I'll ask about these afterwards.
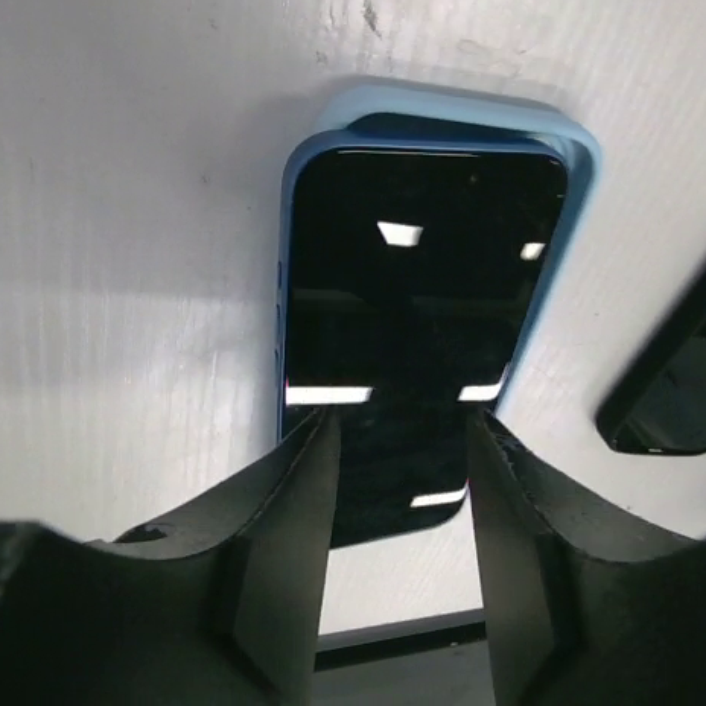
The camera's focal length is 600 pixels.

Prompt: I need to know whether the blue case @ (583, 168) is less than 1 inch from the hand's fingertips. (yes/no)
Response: No.

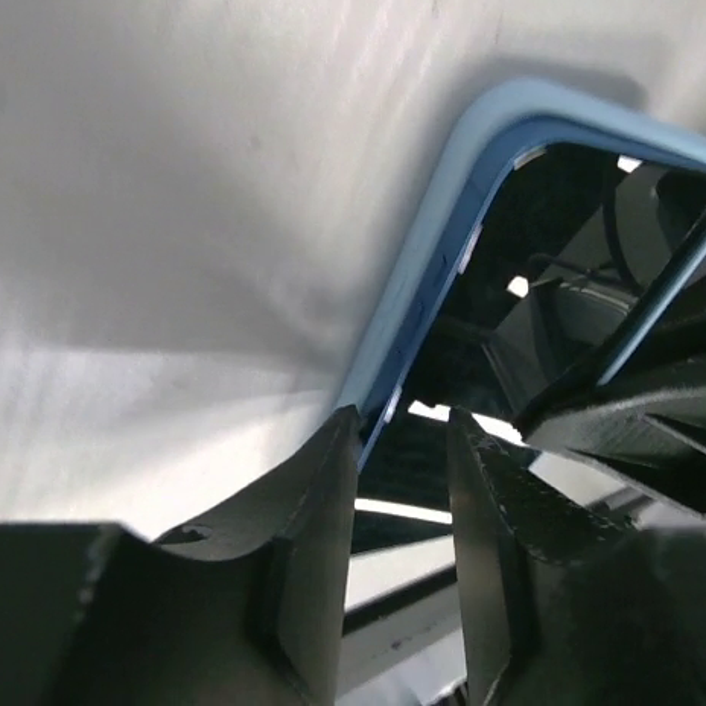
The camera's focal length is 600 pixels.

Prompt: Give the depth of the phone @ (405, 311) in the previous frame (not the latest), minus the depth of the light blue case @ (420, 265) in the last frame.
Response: 0.9 inches.

